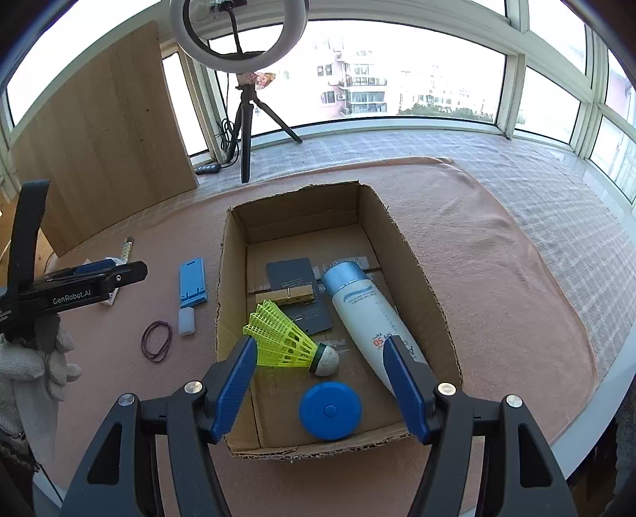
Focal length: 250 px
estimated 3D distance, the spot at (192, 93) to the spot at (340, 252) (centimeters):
47
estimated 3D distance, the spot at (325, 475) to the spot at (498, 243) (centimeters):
35
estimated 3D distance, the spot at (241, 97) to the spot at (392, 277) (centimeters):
42
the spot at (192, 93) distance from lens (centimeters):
36
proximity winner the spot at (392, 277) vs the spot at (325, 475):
spot at (325, 475)
